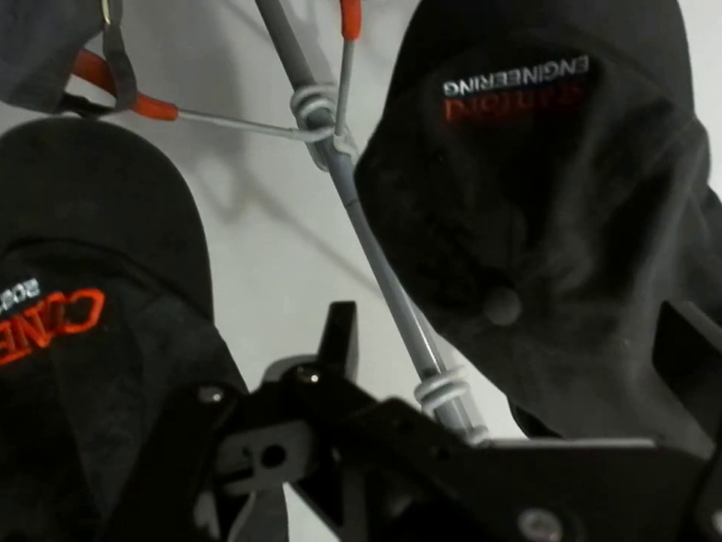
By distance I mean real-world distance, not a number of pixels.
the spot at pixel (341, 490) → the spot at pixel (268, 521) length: 0.213 m.
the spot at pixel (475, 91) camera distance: 0.212 m.
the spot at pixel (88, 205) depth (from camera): 0.294 m.
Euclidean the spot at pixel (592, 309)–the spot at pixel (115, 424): 0.204 m.
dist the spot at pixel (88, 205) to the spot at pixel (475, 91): 0.204 m.
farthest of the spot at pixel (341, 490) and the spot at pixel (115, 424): The spot at pixel (115, 424).
